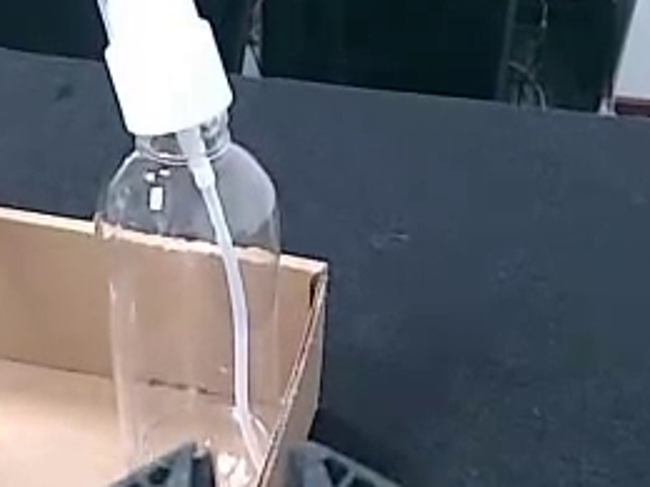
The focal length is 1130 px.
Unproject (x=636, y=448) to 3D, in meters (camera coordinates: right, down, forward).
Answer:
(0.092, 0.061, 0.337)

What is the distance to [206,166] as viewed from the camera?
0.243 meters

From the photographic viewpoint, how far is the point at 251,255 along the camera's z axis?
0.843 feet

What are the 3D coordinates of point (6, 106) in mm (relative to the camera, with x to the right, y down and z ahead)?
(-139, -60, 497)

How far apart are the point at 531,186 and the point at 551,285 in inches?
2.49

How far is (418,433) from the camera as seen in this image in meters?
0.342

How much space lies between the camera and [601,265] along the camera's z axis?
0.404 m

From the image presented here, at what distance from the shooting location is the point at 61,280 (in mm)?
343

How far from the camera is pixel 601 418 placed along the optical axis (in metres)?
0.346

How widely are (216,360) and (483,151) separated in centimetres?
22.3

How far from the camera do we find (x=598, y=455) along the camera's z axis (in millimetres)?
334

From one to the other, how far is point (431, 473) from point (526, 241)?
11.9 cm

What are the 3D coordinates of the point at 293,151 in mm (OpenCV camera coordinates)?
(-13, -38, 469)

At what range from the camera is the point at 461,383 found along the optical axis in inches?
14.13

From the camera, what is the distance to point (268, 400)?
290mm
